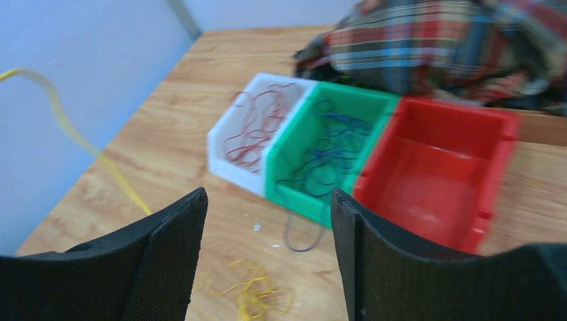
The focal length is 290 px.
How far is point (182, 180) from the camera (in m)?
0.520
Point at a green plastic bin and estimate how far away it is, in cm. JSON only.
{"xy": [369, 105], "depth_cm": 38.7}
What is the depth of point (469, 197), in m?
0.332
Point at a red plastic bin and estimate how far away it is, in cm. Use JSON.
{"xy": [428, 182], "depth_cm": 36.0}
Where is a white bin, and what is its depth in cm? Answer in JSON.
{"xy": [243, 172], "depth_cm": 41.9}
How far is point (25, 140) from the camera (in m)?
0.584
